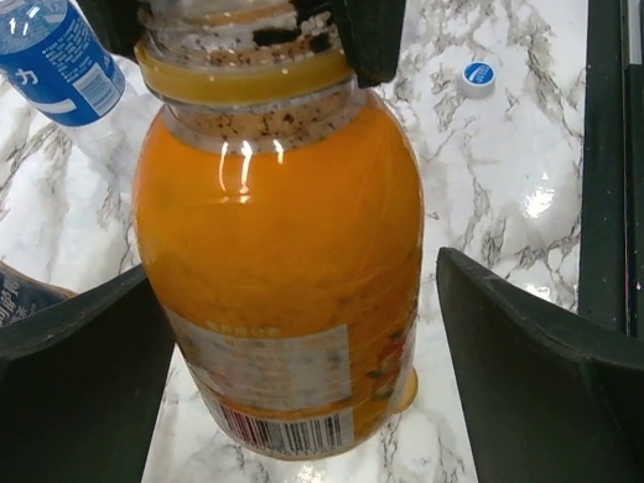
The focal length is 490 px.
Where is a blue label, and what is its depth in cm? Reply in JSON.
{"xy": [68, 76], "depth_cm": 30.4}
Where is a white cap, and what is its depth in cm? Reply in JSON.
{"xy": [478, 81], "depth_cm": 41.7}
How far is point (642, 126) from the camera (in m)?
0.397
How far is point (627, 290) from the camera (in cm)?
34.5
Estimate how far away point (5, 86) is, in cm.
50.3
